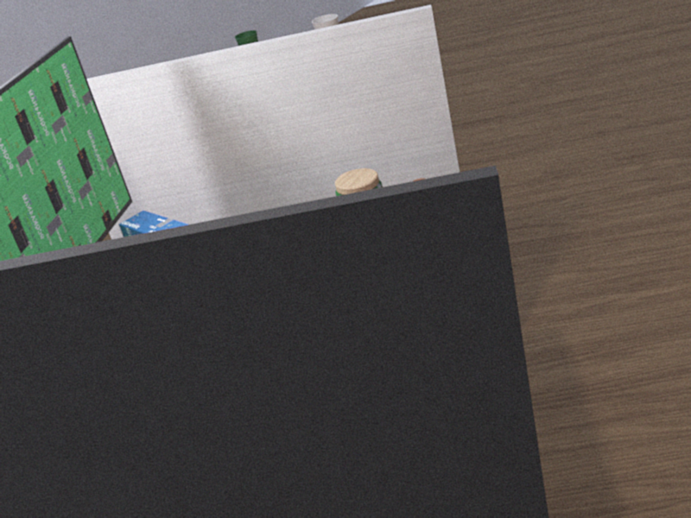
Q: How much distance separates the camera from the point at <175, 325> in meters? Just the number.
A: 0.88
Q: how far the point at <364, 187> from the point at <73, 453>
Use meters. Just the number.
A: 0.77
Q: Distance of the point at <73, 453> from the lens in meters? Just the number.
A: 0.96
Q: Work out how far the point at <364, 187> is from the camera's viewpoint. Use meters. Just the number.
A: 1.58
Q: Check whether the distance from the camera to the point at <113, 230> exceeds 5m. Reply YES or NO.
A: NO
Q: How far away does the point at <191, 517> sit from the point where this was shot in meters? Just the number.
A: 1.01
